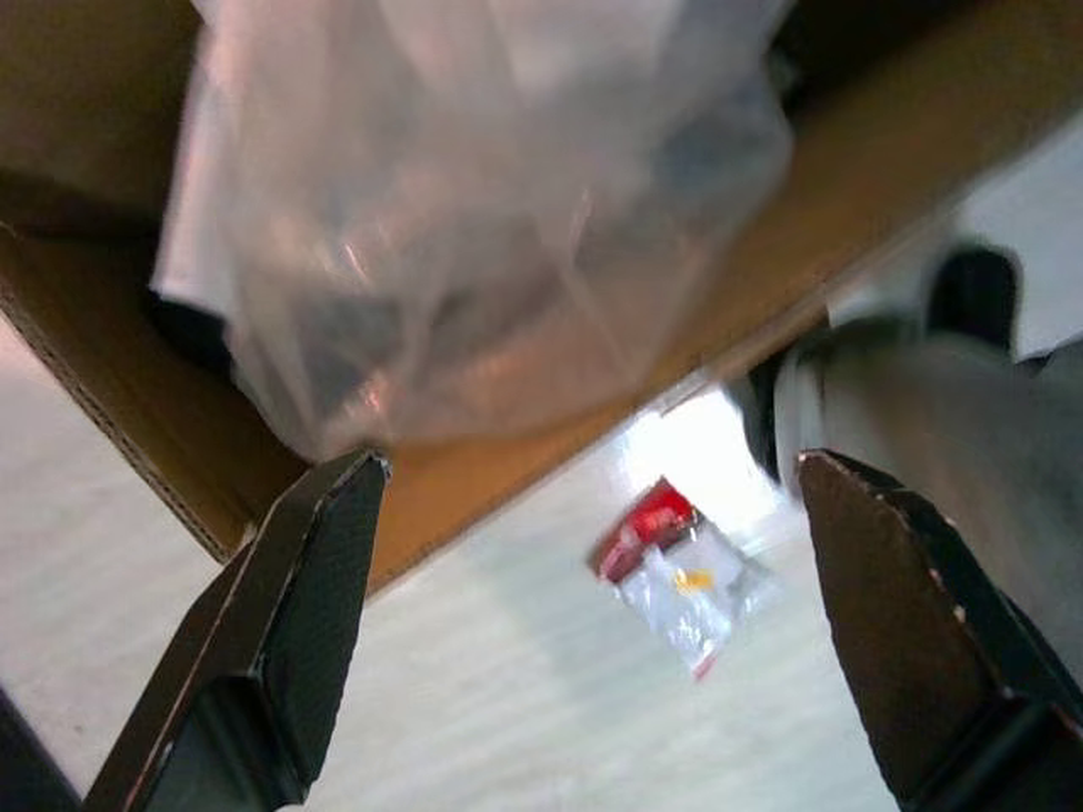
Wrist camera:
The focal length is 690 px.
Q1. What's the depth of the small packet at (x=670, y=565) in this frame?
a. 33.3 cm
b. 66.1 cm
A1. b

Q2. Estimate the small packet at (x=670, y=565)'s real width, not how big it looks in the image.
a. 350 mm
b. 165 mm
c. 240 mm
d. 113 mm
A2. d

